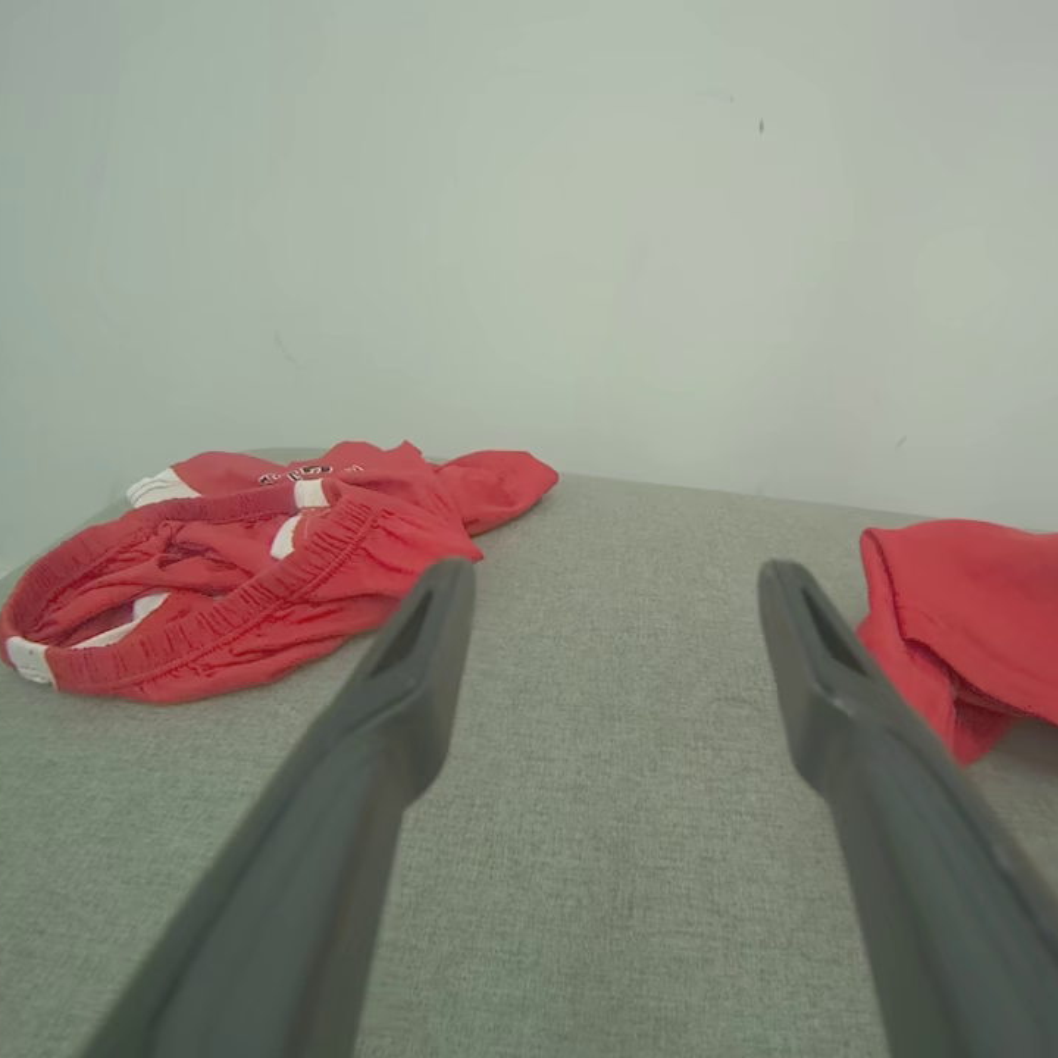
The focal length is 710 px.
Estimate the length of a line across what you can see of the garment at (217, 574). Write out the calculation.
Real span ≈ 27.1 cm
Edge pixels: (15, 668), (486, 451)
Apparent span = sqrt((486 - 15)^2 + (668 - 451)^2) = 519 px
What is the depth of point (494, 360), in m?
0.668
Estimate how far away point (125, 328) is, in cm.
67.5
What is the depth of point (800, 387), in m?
0.663
